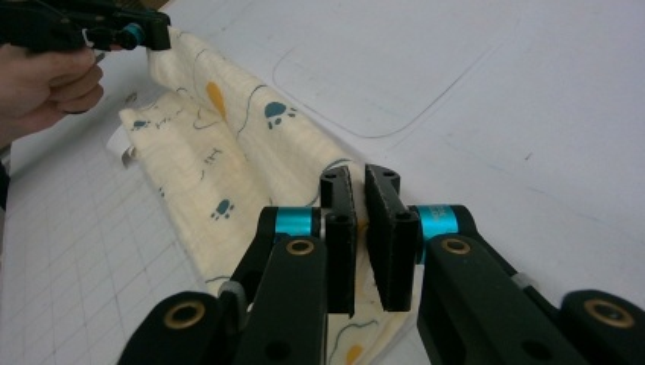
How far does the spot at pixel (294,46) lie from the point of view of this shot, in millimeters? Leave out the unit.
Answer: 280
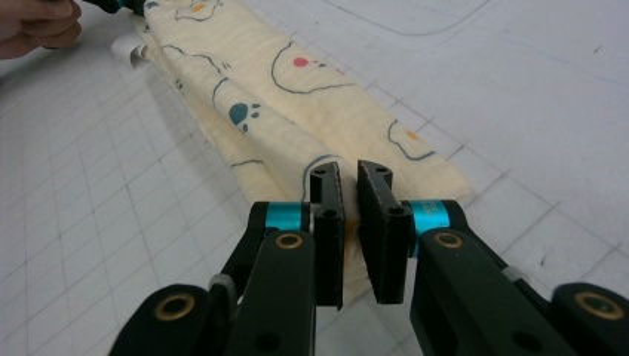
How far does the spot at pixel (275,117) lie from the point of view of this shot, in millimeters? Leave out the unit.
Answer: 154
